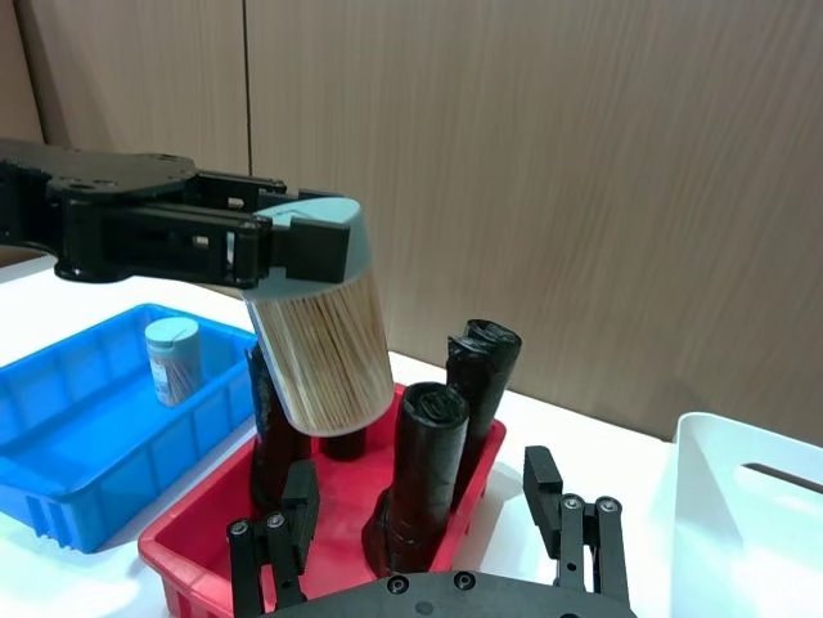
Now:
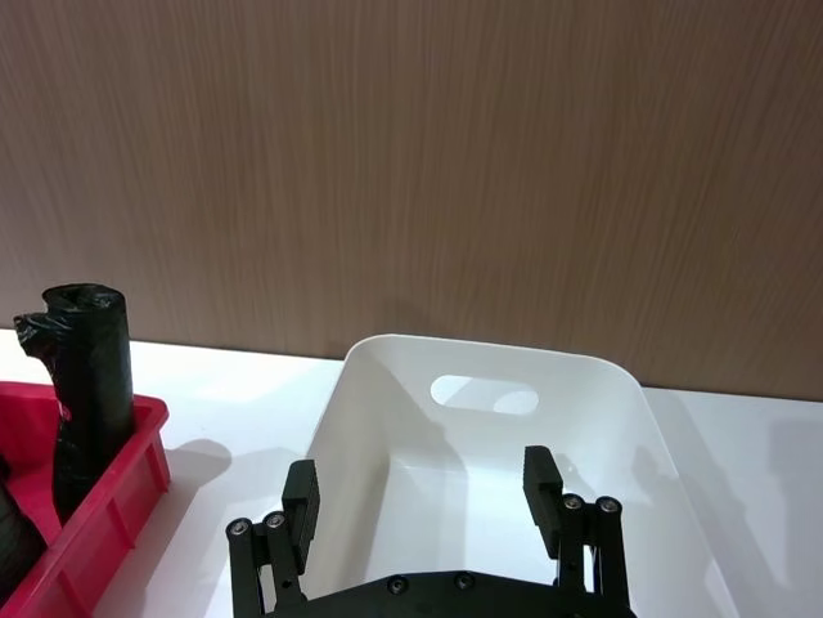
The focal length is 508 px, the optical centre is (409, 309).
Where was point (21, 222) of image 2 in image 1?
[378, 257]
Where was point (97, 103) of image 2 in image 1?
[474, 182]
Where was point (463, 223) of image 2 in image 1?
[771, 328]
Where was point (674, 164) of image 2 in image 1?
out of view
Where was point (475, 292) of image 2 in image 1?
[763, 393]
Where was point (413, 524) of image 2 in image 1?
[702, 590]
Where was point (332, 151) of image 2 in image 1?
[661, 247]
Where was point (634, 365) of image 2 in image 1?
out of view
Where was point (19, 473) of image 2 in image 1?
[369, 449]
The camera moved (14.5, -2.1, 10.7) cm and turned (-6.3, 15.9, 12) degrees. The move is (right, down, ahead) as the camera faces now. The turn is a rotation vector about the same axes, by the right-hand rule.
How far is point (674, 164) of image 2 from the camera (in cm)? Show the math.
Same point in image 1: out of view, so can't triangulate
Depth ≈ 39.7 cm
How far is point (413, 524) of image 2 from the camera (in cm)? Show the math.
Same point in image 1: (702, 590)
Lens distortion: small
With the camera's turn undone = (702, 590) rotated by (6.3, -15.9, -12) degrees = (566, 452)
Shift in x = 566 - 413 = 153 px
Pixels from centre = 566 - 409 = 157 px
Depth = (focal length × move right - pixels from centre × move ahead) / shift = (508 × 14.5 - 157 × 10.7) / 153 = (7366 - 1679.9) / 153 = 5686.1 / 153 = 37.2 cm
